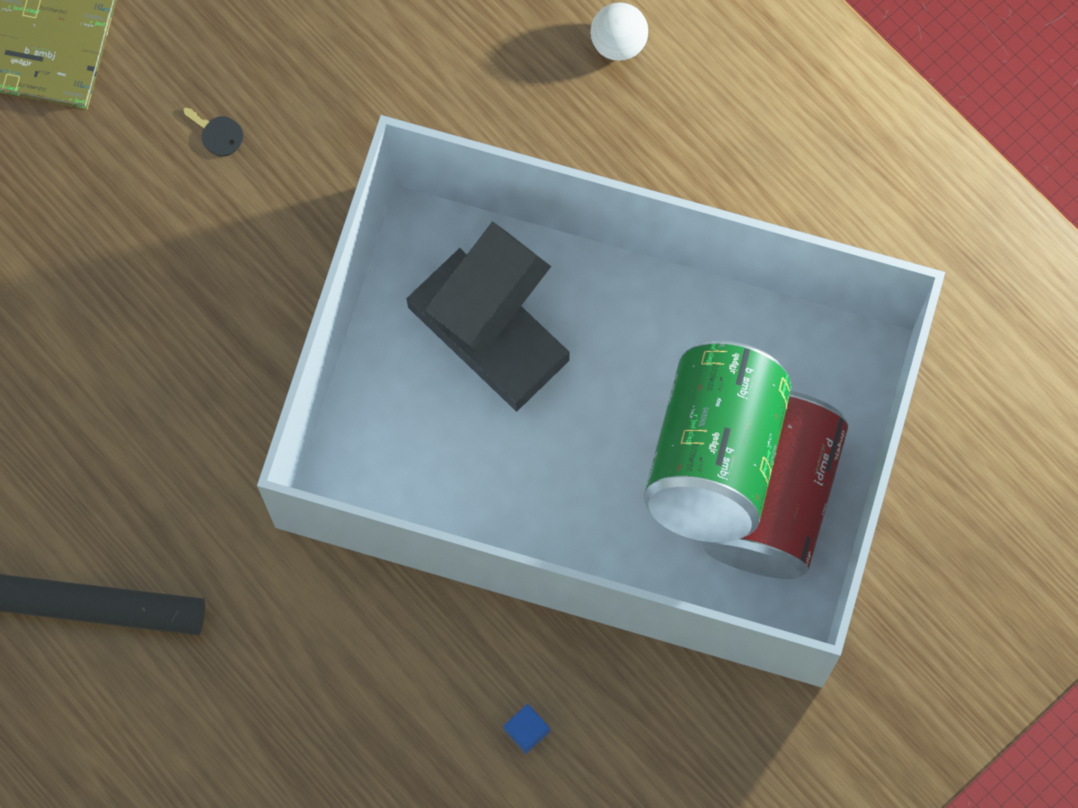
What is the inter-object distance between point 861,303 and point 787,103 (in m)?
0.16

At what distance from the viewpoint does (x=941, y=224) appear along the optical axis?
191.6 centimetres

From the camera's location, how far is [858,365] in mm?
1886

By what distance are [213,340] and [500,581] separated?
0.881ft

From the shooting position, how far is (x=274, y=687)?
1833mm

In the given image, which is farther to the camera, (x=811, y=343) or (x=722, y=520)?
(x=811, y=343)

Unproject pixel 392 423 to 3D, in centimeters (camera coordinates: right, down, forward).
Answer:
(-9.9, 1.3, 187.7)

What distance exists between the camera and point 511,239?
1.83 m

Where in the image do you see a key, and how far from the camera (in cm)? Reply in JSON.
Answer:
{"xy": [218, 134], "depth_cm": 193.3}

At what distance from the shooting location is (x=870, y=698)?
1829 mm

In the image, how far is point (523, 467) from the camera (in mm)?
1869

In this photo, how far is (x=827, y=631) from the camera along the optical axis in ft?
6.03

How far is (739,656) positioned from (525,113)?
1.359 ft

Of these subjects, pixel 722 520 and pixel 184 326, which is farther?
pixel 184 326

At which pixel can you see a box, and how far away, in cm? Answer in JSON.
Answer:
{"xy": [488, 287], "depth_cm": 183.2}

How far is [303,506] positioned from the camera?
176.6cm

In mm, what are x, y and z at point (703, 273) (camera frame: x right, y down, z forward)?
(113, -90, 1904)

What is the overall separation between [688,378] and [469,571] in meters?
0.20
